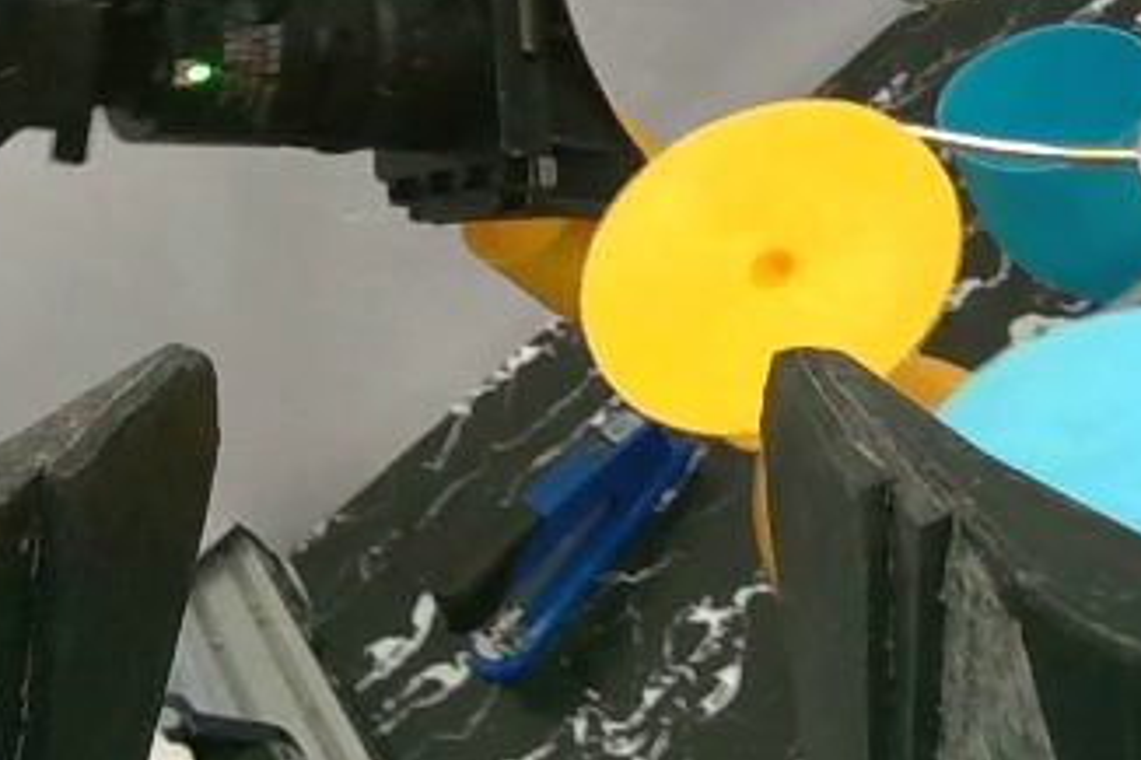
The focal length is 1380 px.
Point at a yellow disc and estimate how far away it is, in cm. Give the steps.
Position in the image: (796, 222)
Edge pixels: (597, 356), (944, 173)
Size in the image = √((944 - 597)² + (356 - 173)²) = 392 px
Physical size ≈ 7.3 cm
Depth = focal length · physical size / size in the image = 1380 · 7.3 / 392 = 25.7 cm
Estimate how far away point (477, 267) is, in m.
0.839
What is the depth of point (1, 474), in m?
0.101
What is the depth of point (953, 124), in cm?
54.1
